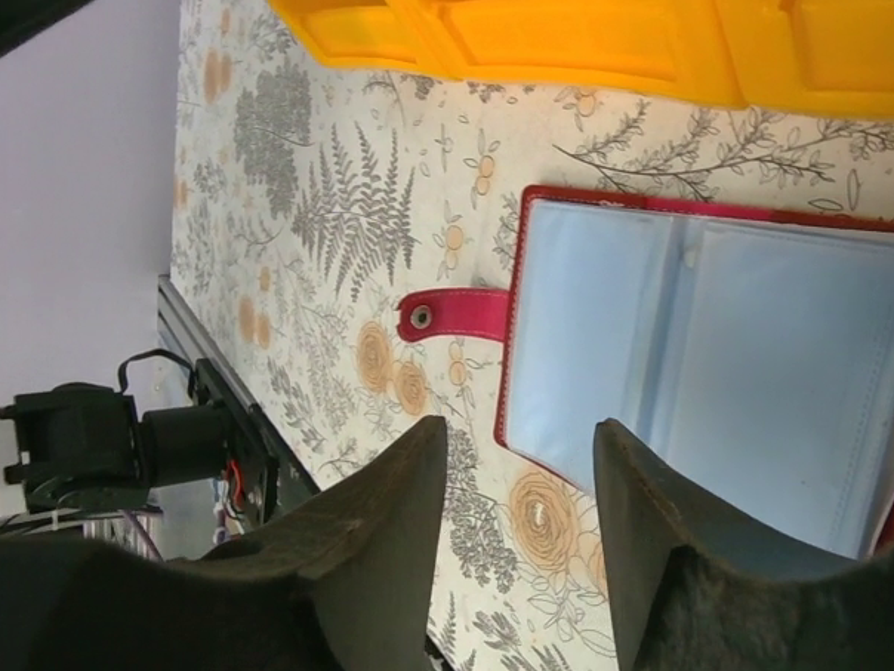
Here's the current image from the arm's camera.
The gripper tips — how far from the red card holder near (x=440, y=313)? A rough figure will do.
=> ~128 millimeters
